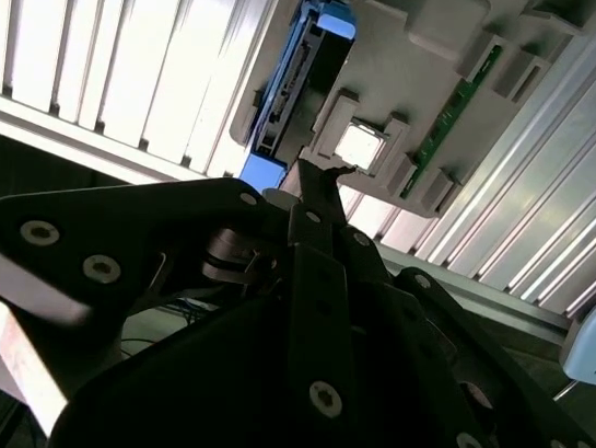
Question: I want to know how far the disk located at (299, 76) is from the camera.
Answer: 20.0 cm

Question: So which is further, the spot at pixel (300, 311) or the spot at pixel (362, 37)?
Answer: the spot at pixel (362, 37)

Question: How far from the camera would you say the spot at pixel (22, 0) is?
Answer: 31.5 cm

